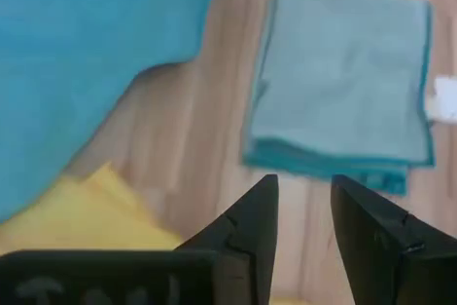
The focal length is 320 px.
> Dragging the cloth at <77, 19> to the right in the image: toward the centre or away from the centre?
toward the centre
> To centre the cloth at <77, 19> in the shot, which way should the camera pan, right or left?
left
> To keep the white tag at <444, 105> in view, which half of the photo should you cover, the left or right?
left
